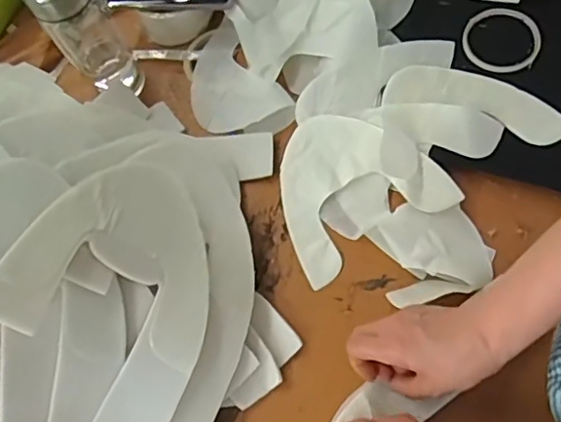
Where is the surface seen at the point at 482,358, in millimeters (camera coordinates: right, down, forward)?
(160, 117, 459)

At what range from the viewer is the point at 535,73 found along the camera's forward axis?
0.632 metres

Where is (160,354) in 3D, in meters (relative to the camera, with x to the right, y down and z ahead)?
(-0.108, 0.128, 0.511)

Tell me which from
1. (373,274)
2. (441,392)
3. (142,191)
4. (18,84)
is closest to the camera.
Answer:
(441,392)

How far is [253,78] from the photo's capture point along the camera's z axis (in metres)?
0.677

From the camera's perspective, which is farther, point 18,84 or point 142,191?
point 18,84

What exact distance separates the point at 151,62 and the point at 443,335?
1.597ft

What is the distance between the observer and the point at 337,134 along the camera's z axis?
0.643 metres

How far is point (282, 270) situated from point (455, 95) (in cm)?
27.2

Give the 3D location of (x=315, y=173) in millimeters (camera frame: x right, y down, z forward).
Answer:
(39, -42, 642)

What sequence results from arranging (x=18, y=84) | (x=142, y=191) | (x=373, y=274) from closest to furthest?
(x=142, y=191)
(x=373, y=274)
(x=18, y=84)

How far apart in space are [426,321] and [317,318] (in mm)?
133

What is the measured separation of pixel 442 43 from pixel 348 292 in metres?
0.304

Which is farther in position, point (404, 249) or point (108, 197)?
point (404, 249)

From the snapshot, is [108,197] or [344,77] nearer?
[108,197]

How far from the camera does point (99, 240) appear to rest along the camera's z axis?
503mm

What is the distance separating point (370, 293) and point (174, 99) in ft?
1.098

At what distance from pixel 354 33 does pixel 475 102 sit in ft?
0.514

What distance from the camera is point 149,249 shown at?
1.739 ft

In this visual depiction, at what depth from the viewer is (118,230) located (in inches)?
20.23

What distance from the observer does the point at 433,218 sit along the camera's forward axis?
1.956 feet

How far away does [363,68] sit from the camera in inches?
25.56

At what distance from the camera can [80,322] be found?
1.612 feet
